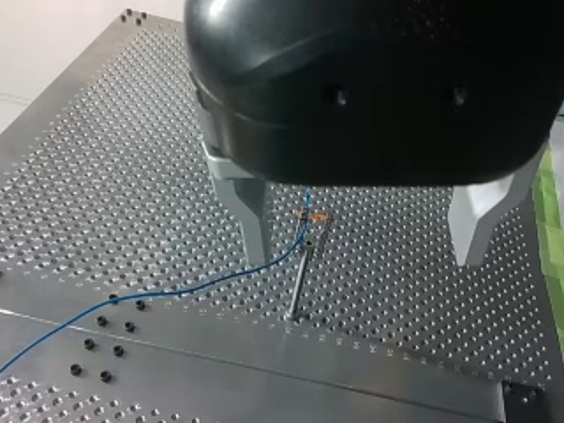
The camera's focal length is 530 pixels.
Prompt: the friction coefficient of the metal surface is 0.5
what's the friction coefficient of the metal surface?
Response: the metal surface has a friction coefficient of 0.5.

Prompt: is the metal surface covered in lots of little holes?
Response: yes, lots of them

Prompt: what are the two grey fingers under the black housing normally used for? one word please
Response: gripping

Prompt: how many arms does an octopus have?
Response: an octopus has eight arms.

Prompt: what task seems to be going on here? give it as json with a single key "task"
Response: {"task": "moving the gripper over the thin metal post and blue cord"}

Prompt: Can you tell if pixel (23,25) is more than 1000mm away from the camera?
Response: Yes.

